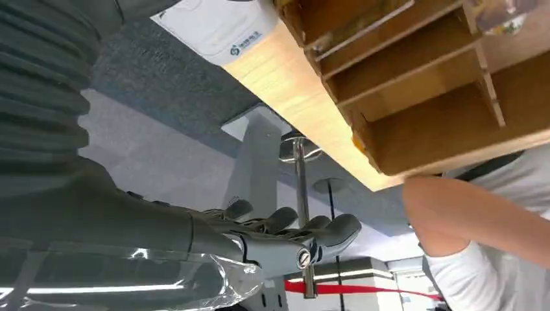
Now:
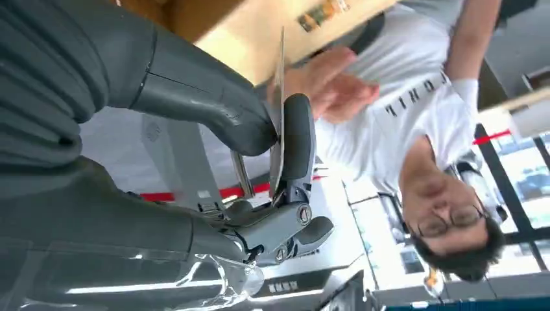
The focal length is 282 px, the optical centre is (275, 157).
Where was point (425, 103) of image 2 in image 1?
out of view
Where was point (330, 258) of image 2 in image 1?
out of view
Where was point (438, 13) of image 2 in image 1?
out of view
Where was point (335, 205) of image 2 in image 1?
out of view
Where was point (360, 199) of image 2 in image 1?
out of view
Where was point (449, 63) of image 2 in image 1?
out of view
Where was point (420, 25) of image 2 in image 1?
out of view
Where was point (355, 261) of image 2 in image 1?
out of view
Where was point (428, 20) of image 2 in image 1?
out of view
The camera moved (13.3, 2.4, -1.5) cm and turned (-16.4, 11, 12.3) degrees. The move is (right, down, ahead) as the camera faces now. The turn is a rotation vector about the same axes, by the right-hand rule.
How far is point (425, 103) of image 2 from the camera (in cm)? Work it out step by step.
Same point in image 1: out of view, so can't triangulate
Depth by eye ≈ 78.5 cm
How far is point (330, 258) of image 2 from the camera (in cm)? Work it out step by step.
Same point in image 1: out of view, so can't triangulate
Depth by eye ≈ 422.5 cm
